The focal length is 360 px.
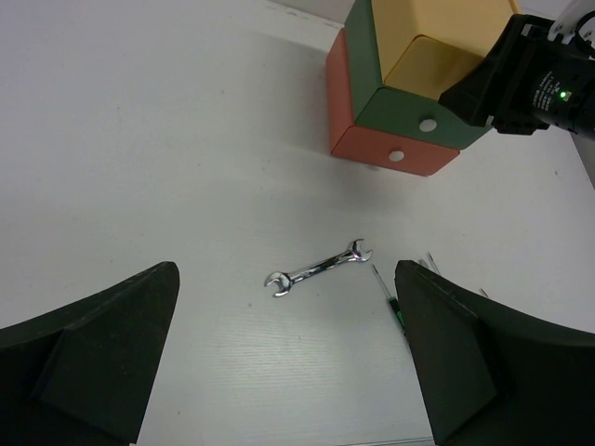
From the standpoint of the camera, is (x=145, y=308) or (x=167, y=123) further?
(x=167, y=123)

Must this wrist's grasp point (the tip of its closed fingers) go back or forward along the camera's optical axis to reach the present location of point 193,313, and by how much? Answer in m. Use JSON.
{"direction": "forward", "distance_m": 0.228}

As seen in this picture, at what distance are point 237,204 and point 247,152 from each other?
8.0 cm

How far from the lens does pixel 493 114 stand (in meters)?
0.34

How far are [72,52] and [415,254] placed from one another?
0.52 m

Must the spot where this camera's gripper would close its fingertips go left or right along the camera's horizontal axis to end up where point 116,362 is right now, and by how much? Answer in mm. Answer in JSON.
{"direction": "left", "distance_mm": 45}

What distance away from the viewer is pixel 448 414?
0.10 m

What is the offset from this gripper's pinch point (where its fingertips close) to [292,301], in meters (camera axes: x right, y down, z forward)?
(-0.003, 0.069, 0.272)

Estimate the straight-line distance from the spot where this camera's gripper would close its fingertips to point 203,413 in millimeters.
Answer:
268

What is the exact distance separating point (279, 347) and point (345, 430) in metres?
0.11

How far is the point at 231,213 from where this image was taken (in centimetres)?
43.9

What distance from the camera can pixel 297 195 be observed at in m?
0.48

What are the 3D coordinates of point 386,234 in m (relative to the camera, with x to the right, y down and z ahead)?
(0.121, 0.009, 0.508)

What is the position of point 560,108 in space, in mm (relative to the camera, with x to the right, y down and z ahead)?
(213, -98, 294)

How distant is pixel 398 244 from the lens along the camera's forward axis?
1.669 ft

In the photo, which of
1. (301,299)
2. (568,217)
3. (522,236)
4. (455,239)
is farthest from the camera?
(568,217)

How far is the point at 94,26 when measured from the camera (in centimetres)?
47.7

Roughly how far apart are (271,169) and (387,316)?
0.792ft

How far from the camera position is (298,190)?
487 millimetres

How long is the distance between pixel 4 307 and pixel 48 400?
0.33 meters

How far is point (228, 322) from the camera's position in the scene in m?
0.39

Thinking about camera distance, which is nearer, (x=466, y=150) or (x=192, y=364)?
(x=192, y=364)

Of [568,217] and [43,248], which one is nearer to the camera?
[43,248]

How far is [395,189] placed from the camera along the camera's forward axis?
551 mm

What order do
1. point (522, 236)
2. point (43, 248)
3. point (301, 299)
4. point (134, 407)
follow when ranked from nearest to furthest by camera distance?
point (134, 407) → point (43, 248) → point (301, 299) → point (522, 236)

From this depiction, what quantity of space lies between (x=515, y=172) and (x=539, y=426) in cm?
72.2

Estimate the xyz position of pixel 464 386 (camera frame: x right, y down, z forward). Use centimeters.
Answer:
(4.1, 3.9, 8.9)
